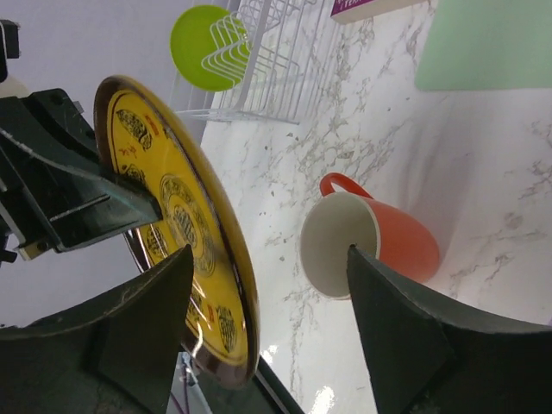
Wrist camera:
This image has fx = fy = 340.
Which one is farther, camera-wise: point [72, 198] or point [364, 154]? Point [364, 154].
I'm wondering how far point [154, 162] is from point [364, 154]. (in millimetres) 272 mm.
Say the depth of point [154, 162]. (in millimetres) 168 mm.
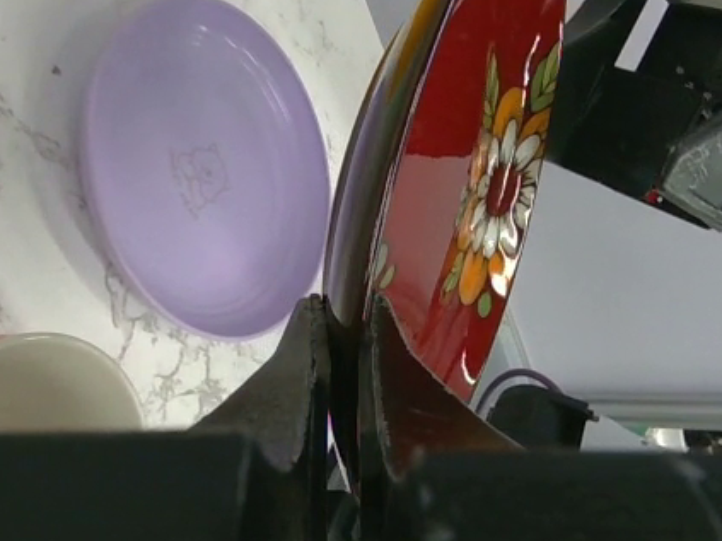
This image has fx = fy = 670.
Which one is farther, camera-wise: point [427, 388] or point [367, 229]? Point [367, 229].
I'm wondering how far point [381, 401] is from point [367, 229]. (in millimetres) 36 mm.
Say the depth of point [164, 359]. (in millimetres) 367 mm.
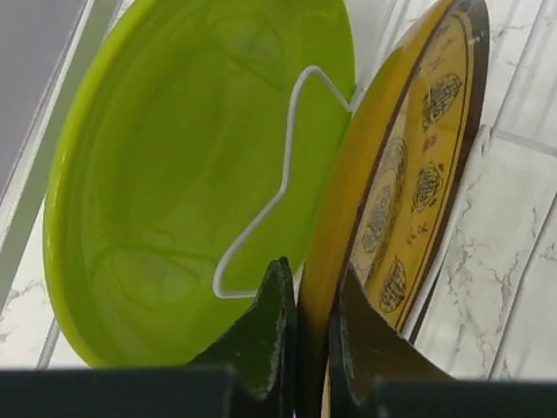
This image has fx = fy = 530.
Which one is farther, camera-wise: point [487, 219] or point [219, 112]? Point [487, 219].
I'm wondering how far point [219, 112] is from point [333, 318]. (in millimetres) 100 mm.
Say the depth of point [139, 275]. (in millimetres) 168 mm.
